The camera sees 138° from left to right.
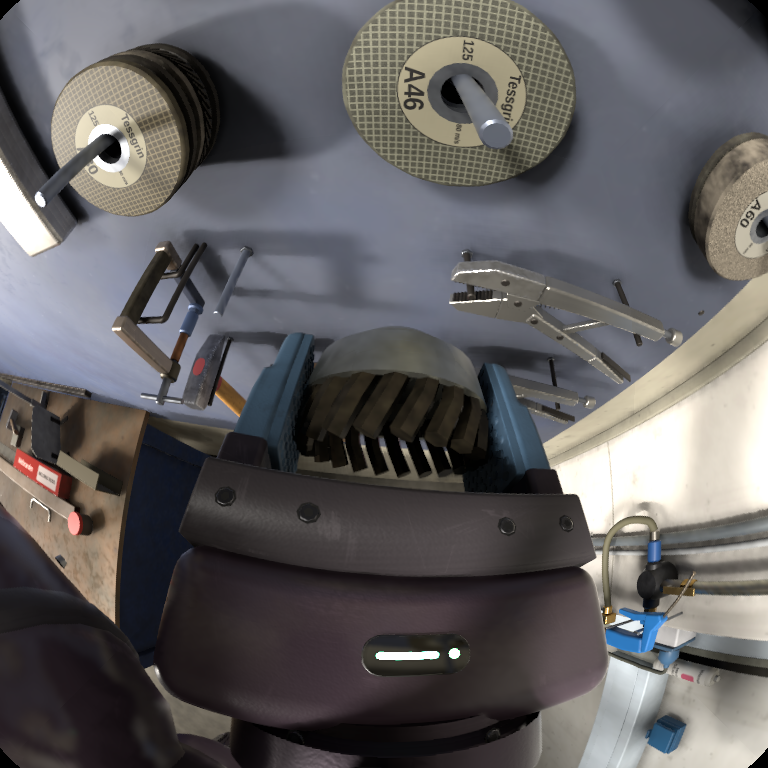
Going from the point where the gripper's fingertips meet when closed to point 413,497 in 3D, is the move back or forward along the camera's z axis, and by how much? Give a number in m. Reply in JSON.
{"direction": "back", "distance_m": 0.066}

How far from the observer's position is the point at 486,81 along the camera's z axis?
0.10m

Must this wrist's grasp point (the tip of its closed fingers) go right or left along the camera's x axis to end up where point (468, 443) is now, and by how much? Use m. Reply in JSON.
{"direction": "right", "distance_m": 0.020}

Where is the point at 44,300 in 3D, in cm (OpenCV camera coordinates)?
(-58.0, -14.3, 30.7)

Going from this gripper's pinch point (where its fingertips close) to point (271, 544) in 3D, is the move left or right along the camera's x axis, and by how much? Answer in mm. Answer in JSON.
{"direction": "left", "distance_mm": 25}

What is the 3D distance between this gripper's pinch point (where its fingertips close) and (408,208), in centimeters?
15.3

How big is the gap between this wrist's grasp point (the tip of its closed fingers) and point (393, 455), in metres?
0.03

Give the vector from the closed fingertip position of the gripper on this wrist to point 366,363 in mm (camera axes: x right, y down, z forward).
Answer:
(-9, -6, -42)

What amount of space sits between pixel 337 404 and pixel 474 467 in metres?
0.06

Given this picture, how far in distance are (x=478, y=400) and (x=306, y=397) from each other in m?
0.05

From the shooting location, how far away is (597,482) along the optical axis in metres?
0.69

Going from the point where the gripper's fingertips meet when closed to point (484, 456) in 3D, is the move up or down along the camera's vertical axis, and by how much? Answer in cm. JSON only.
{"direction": "down", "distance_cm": 2.2}

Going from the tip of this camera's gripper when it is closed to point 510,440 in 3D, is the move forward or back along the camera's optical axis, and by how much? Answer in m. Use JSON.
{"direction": "back", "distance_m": 0.039}

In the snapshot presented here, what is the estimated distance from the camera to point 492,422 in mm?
106

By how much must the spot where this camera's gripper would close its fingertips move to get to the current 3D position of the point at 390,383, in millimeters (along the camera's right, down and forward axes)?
(-2, 0, -47)

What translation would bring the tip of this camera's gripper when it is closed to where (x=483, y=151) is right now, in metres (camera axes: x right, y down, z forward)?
(0.051, -0.126, 0.004)

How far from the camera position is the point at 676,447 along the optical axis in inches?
16.81

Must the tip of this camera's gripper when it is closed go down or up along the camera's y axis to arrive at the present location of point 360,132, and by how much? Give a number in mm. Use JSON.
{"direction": "up", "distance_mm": 134}

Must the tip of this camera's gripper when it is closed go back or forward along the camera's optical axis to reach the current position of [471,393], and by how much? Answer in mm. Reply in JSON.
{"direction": "back", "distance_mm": 36}

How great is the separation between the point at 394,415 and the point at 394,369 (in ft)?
0.21
